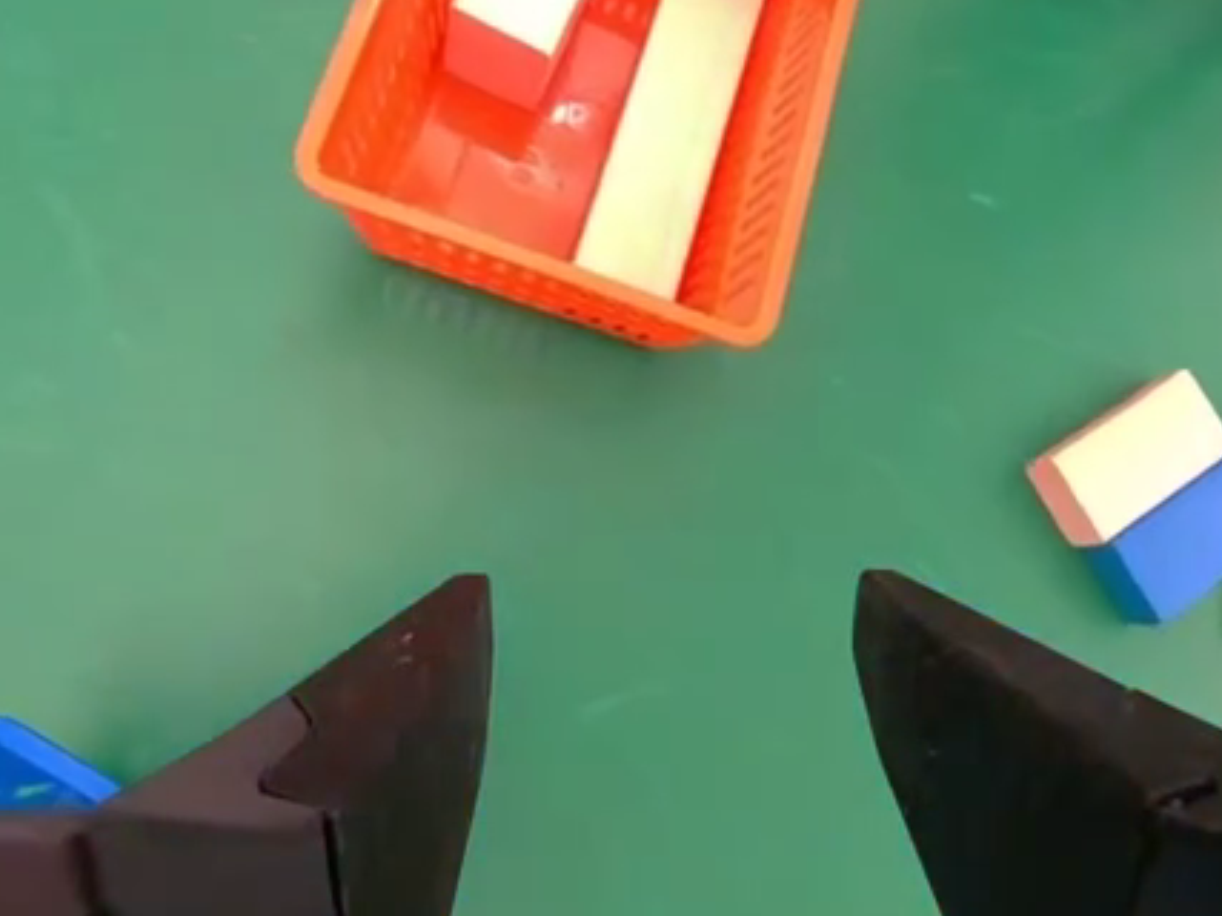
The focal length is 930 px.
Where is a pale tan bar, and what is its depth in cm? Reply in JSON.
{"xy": [671, 115], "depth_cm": 26.5}
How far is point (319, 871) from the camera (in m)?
0.057
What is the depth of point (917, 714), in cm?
8.9
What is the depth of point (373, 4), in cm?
20.5
